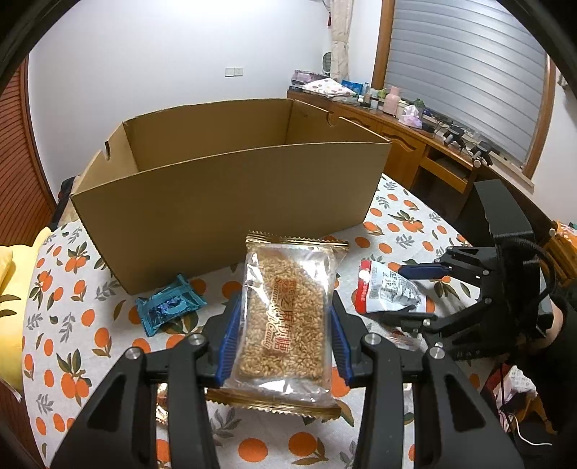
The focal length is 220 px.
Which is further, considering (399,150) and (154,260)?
(399,150)

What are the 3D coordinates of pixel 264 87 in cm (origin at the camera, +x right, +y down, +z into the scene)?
(-21.9, -148.3, 178.3)

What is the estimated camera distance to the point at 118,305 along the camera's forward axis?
0.548 feet

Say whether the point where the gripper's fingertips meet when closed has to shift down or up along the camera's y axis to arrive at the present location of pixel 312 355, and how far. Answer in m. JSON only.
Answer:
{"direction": "down", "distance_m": 0.019}

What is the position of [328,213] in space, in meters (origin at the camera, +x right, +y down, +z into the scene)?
(0.046, -0.029, 0.241)

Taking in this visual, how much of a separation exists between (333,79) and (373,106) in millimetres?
525

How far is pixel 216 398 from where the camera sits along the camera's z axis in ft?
0.27

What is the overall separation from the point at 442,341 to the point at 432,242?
20.3cm

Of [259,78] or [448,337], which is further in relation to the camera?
[259,78]

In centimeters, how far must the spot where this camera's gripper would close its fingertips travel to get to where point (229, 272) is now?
10.4

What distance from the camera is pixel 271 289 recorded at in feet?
0.37

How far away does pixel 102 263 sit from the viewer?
19.9 cm

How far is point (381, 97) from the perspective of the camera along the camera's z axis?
1.43 meters

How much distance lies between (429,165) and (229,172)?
133.3 cm

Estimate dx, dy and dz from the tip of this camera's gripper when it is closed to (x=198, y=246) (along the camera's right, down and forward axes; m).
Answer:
(-0.076, -0.029, 0.052)

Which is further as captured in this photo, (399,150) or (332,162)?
(399,150)

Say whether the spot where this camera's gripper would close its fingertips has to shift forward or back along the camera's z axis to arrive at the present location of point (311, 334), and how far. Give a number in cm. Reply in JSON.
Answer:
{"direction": "back", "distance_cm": 3.2}

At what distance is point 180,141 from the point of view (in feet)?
1.00

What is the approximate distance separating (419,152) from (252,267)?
54.11 inches

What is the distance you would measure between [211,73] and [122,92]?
79.7cm

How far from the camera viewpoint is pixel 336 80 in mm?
1630

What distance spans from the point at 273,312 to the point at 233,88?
2.16 meters

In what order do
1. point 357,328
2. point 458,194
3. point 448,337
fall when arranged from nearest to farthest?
point 357,328 → point 448,337 → point 458,194

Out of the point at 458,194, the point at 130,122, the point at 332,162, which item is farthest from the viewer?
the point at 458,194

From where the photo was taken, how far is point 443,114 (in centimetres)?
115.7

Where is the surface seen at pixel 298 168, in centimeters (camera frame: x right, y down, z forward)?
(0.9, -5.8, 17.6)

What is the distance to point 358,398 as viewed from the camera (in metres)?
0.14
